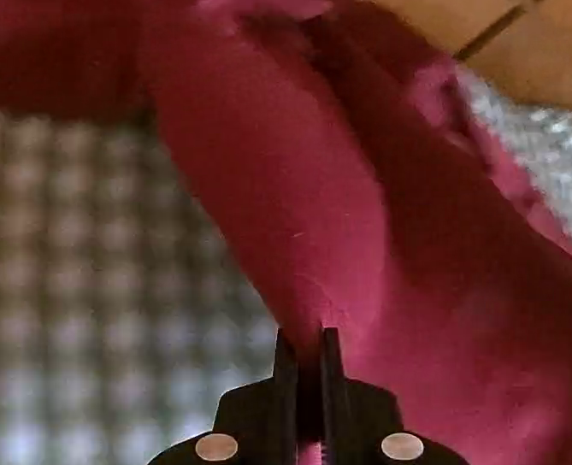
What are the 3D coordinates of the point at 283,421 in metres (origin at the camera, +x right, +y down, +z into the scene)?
(-0.001, 0.032, 0.085)

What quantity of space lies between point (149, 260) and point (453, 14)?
0.594 meters

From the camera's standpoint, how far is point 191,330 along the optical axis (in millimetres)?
276

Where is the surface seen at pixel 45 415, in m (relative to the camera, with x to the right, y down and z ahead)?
(-0.108, 0.082, 0.210)

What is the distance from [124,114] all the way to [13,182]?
0.086 metres

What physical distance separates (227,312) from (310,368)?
0.190m

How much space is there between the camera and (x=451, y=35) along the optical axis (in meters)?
0.709

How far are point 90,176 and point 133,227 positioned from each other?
0.126 ft

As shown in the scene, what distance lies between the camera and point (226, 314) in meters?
0.294

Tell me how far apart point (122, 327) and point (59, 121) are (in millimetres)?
125

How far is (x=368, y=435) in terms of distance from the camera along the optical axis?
0.264ft

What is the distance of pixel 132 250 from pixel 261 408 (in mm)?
206

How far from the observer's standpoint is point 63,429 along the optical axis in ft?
0.694

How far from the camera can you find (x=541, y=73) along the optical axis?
793mm

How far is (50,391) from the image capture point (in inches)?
8.53

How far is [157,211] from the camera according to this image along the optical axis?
0.977ft

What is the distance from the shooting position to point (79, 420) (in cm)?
21.8

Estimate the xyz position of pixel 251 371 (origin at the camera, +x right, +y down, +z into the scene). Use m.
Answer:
(-0.019, 0.076, 0.284)
